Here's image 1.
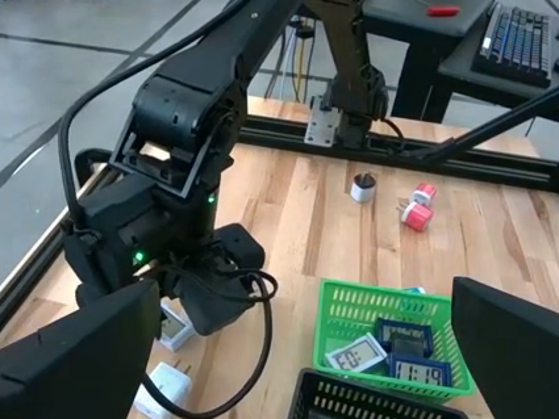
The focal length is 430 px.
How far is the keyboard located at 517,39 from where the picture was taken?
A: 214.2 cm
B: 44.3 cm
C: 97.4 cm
C

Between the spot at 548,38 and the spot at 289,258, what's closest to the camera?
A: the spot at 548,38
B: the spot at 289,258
B

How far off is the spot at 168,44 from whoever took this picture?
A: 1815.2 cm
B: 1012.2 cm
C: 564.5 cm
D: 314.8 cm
D

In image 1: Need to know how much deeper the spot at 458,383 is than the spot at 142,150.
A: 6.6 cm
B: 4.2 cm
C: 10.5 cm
A

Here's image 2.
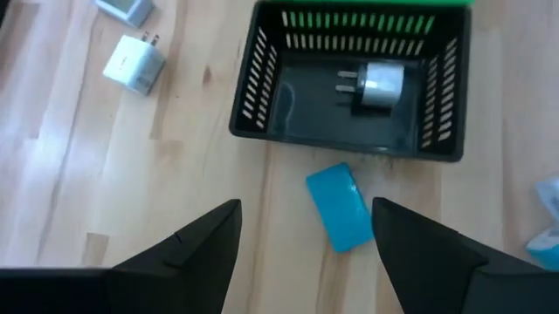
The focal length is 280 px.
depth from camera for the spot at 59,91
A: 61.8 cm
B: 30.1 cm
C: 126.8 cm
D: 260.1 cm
B

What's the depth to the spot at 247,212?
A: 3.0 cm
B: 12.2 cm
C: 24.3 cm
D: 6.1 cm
C

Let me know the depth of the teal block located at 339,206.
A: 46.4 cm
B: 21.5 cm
B

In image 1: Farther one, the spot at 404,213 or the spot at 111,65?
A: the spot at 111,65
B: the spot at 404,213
A

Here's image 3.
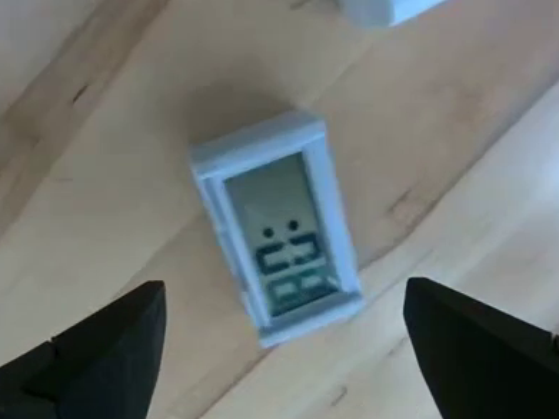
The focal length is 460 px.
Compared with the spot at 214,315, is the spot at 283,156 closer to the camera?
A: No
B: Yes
B

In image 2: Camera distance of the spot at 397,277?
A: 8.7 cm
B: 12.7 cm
A

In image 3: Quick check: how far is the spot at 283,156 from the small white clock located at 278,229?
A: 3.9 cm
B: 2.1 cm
B

